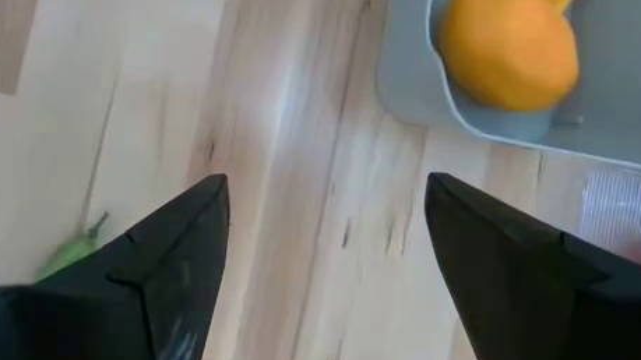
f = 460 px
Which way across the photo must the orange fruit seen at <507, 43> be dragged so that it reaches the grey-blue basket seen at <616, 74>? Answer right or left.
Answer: right
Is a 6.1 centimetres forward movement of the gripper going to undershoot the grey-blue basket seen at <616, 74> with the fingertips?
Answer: yes
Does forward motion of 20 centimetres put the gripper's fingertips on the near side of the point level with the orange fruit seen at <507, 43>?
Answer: no
